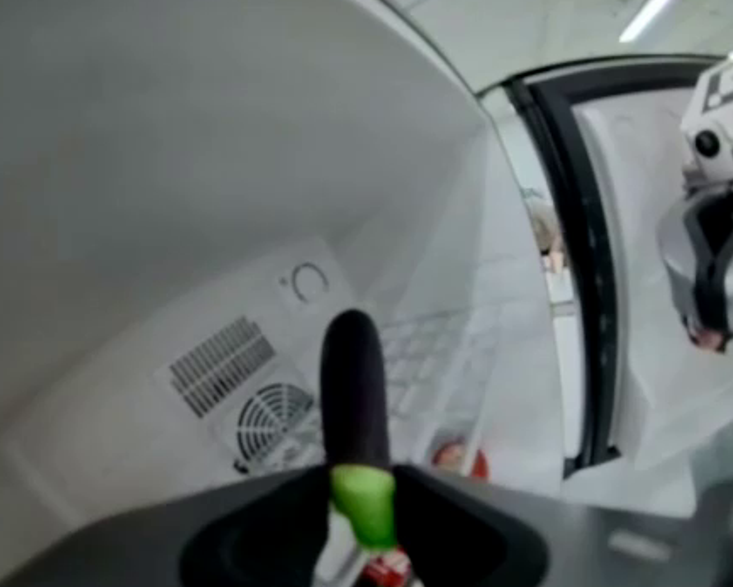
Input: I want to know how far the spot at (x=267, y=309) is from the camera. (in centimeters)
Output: 22.8 centimeters
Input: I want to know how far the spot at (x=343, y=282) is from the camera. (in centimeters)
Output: 30.7 centimeters
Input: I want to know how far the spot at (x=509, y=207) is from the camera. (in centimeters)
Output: 19.6 centimeters
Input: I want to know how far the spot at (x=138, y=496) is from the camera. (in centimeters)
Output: 10.4 centimeters
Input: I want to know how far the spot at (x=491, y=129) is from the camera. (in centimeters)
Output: 18.0 centimeters
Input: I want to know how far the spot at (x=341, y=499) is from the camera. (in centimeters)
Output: 7.6 centimeters
